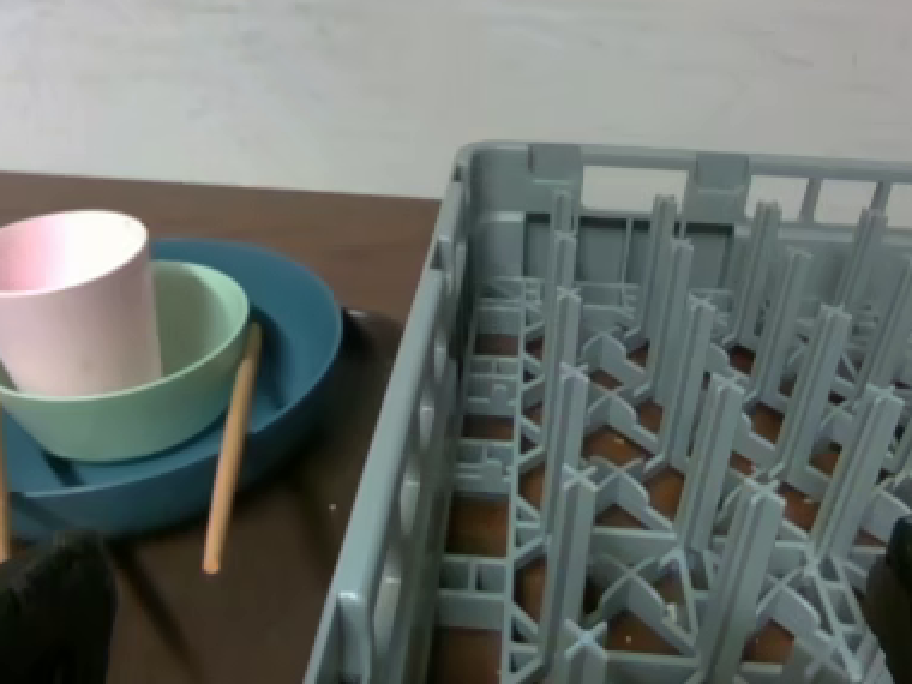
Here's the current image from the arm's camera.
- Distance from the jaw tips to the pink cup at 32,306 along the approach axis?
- 19.9 cm.
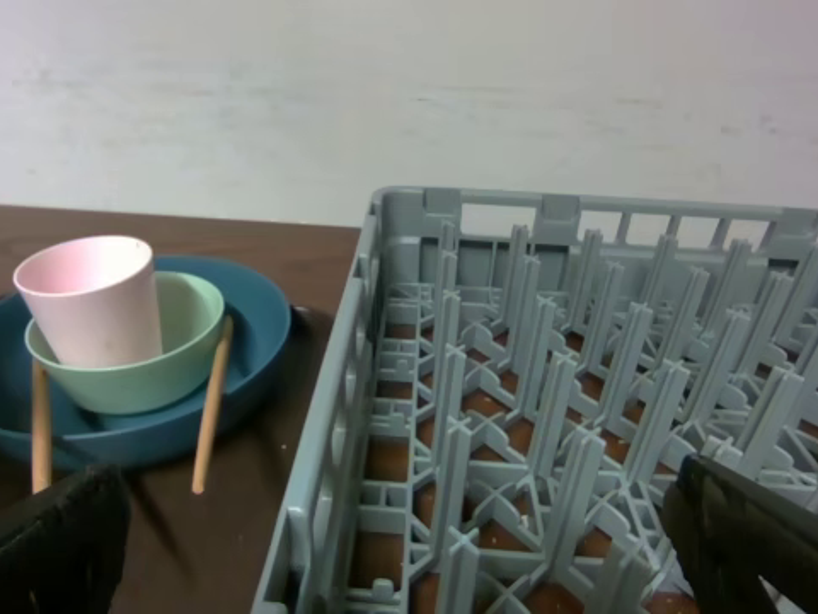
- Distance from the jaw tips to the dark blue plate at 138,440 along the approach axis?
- 15.5 cm.
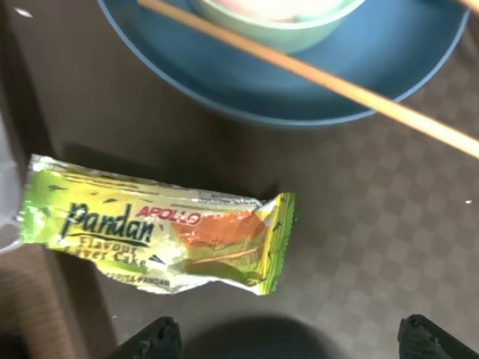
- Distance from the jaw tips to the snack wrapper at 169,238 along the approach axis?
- 9.9 cm.
